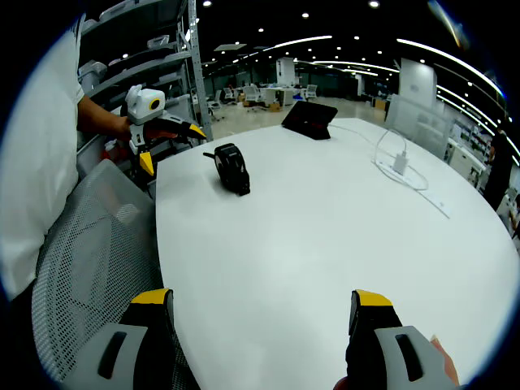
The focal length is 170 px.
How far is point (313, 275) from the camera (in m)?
0.202
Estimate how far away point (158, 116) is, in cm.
28.8
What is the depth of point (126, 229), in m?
0.232
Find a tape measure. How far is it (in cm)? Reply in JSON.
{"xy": [231, 168], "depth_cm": 31.6}
